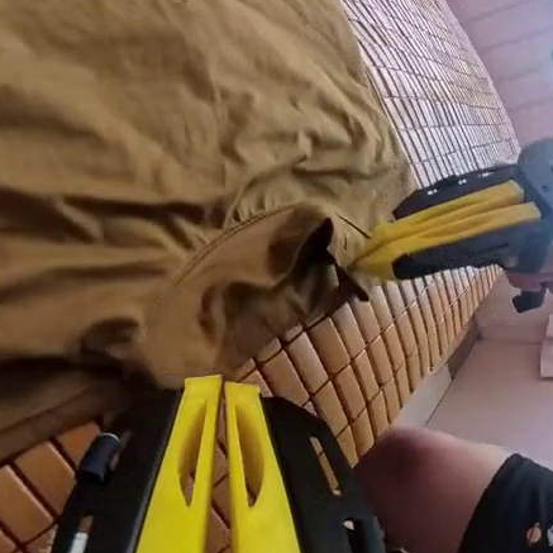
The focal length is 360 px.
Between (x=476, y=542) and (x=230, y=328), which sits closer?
(x=230, y=328)

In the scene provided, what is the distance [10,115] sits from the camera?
0.130m

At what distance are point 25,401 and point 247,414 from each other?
93 millimetres

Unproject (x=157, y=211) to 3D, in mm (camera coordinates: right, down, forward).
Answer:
(-55, -32, 165)

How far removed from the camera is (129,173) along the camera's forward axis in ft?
0.517

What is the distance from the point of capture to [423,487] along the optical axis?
36.0 cm

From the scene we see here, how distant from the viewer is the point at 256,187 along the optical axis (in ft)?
0.678

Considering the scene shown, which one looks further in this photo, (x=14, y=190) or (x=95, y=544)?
(x=14, y=190)

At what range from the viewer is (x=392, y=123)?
35.7 centimetres

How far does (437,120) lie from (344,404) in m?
0.410

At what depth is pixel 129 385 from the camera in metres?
0.141

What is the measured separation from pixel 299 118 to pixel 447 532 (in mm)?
430

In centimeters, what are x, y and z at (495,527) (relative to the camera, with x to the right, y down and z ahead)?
(24.9, 24.3, 27.9)

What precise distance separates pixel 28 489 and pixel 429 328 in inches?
12.81

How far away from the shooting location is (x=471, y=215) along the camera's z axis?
0.188m

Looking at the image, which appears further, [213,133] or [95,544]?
[213,133]

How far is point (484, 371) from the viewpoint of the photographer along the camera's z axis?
1.510 m

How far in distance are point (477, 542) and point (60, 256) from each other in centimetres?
45.1

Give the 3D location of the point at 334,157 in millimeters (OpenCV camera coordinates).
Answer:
(42, -87, 257)

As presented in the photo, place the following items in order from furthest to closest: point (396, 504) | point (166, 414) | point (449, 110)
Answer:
point (449, 110) → point (396, 504) → point (166, 414)

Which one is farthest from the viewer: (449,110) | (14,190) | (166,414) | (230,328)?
(449,110)

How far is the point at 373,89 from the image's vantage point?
0.349m

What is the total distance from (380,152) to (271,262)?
0.178 meters
